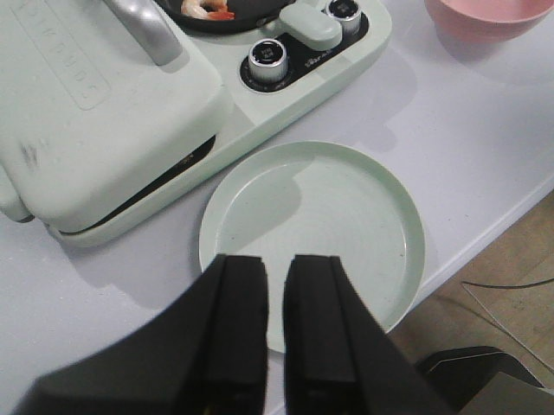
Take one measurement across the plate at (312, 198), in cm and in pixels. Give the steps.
Physical size ≈ 18.4 cm
Edge pixels: (201, 264), (419, 221)
Size in the image = √((419 − 201)² + (264 − 221)²) = 222 px
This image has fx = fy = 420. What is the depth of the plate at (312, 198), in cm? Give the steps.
Distance = focal length × physical size ÷ size in the image = 420 × 18.4 ÷ 222 = 34.8 cm
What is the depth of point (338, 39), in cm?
34.0
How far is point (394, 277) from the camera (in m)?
0.347
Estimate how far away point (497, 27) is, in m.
0.398
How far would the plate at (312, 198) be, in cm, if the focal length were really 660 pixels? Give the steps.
Distance = focal length × physical size ÷ size in the image = 660 × 18.4 ÷ 222 = 54.7 cm
